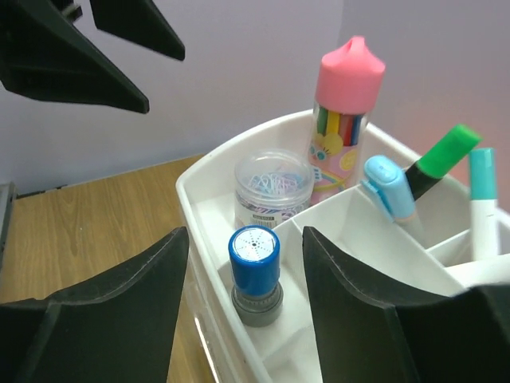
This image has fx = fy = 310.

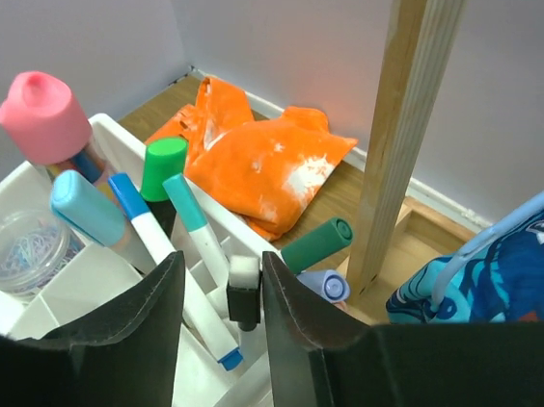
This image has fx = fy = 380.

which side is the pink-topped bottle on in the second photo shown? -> Left
